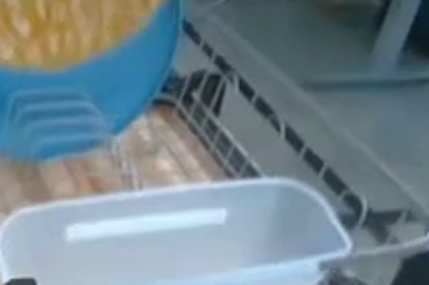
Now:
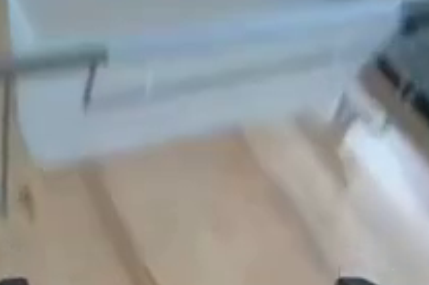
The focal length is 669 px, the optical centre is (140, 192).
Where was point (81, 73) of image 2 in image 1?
out of view
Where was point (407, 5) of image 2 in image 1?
[327, 263]
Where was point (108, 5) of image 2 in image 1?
[81, 256]
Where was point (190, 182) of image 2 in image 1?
out of view
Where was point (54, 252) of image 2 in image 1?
out of view
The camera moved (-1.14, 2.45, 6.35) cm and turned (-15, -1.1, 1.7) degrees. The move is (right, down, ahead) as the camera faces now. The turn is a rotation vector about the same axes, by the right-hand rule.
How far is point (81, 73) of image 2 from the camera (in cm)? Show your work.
Same point in image 1: out of view, so can't triangulate
Depth ≈ 25.3 cm
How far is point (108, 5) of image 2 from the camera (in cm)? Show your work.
Same point in image 1: (81, 256)
Lens distortion: small
Corrected for the turn = (81, 256) rotated by (15, 1.1, -1.7) degrees = (93, 81)
Parallax in y = 81 - 5 = 76 px
Pixels from centre = 81 - 192 = -111 px
Depth = (focal length × move down - pixels from centre × move ahead) / parallax = (669 × 2.45 - (-111) × 6.35) / 76 = (1639.05 - (-704.85)) / 76 = 2343.9 / 76 = 30.8 cm
